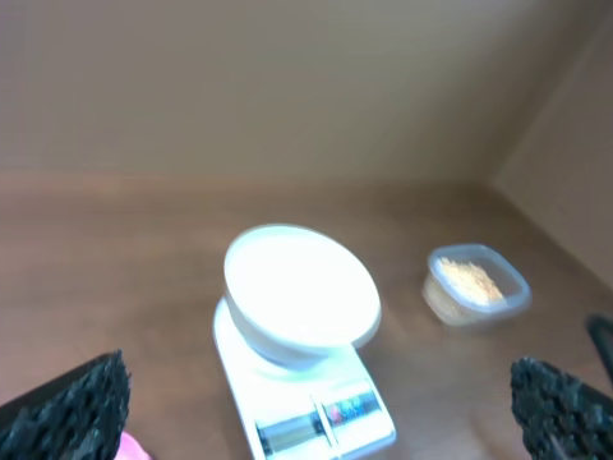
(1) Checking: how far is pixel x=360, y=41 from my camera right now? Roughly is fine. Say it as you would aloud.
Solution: six hundred fifty-two millimetres
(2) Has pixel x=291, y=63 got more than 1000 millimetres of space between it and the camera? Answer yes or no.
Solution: no
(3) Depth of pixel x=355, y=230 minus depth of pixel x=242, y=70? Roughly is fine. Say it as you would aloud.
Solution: one hundred fifteen millimetres
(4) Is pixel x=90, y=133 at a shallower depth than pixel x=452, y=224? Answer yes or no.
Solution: yes
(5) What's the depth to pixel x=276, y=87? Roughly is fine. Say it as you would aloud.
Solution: six hundred fifty millimetres
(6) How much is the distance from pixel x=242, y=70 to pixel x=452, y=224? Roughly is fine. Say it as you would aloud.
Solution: five hundred seventeen millimetres
